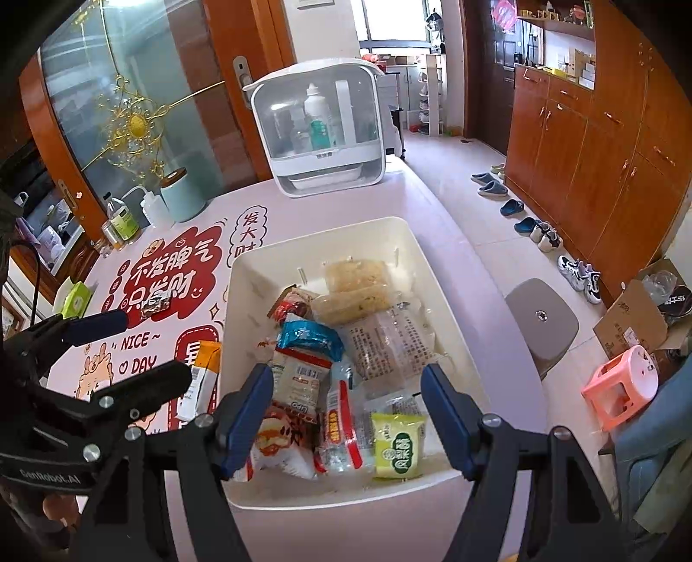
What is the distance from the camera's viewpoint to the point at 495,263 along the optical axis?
1.284m

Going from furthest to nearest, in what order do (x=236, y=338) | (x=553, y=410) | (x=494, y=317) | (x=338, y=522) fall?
(x=553, y=410) → (x=494, y=317) → (x=236, y=338) → (x=338, y=522)

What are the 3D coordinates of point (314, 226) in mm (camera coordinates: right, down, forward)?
(-62, -137, 495)

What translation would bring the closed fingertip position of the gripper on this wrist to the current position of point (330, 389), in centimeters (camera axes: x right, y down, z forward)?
(-1.9, 6.4, 14.9)

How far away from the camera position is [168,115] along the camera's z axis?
470mm

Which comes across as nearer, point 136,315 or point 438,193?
point 136,315

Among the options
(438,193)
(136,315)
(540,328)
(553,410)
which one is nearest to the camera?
(136,315)

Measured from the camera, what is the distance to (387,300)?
0.952 feet

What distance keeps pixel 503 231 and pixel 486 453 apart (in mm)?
1722

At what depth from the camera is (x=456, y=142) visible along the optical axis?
2359 mm

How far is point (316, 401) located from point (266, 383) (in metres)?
0.165

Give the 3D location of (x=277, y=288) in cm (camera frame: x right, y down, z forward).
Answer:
(-10.5, -1.3, 39.5)

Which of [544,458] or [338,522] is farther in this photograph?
[338,522]

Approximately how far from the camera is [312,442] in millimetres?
232

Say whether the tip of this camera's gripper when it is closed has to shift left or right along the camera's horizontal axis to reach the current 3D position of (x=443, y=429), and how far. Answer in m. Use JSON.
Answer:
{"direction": "right", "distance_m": 0.036}

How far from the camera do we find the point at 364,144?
1.524 feet

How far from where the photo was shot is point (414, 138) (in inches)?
98.29

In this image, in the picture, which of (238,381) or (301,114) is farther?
(301,114)

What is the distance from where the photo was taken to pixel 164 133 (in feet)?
1.663

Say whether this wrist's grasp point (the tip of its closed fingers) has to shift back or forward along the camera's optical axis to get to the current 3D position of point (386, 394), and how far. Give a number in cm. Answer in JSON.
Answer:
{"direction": "forward", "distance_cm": 10.3}

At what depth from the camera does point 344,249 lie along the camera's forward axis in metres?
0.368

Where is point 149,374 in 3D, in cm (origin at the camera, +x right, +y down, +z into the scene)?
(-8.6, 3.4, 8.9)

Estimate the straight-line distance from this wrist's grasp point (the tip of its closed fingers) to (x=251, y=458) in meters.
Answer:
0.143

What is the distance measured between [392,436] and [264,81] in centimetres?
59.7

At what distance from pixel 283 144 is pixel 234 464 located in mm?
555

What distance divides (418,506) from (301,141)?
0.629 metres

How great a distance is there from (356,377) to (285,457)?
0.106 meters
